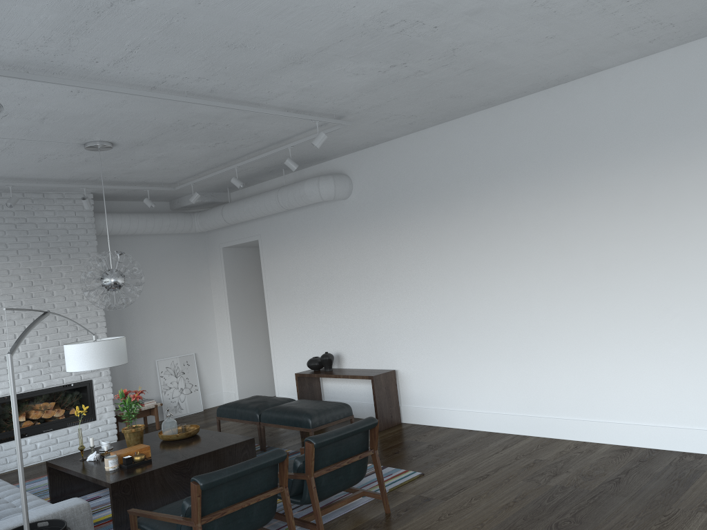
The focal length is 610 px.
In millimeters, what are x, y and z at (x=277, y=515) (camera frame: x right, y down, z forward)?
(-526, 1747, 4263)

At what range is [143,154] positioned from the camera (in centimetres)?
628

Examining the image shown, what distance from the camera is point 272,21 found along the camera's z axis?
354 centimetres

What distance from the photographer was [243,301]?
31.6 feet

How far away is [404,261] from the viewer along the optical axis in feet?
22.6

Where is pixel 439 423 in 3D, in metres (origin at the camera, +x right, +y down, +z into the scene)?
(0.94, 1.73, 6.68)

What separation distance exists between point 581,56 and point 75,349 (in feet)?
14.5

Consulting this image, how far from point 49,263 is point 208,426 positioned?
2.87 metres

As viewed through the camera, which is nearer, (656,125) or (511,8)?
(511,8)

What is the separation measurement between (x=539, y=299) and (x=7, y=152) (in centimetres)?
511

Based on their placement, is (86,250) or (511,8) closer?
(511,8)

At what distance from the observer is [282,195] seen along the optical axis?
25.1 ft

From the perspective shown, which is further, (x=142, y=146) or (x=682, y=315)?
(x=142, y=146)

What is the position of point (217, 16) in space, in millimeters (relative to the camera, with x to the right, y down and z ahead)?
(-756, -1376, 3394)

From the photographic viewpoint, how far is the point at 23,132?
5059mm

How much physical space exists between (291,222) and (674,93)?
4847mm

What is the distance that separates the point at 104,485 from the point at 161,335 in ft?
15.0

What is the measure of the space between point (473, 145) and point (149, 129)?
10.2ft

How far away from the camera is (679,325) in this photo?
194 inches

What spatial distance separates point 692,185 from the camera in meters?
4.81

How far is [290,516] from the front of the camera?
3819 mm

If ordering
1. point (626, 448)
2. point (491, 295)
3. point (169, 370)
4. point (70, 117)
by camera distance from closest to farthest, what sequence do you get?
point (70, 117) < point (626, 448) < point (491, 295) < point (169, 370)

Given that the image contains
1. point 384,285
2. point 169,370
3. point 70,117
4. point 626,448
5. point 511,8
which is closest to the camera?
point 511,8
